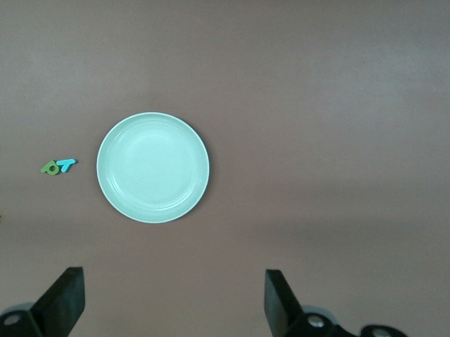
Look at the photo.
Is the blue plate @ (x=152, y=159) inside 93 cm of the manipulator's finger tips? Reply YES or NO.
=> YES.
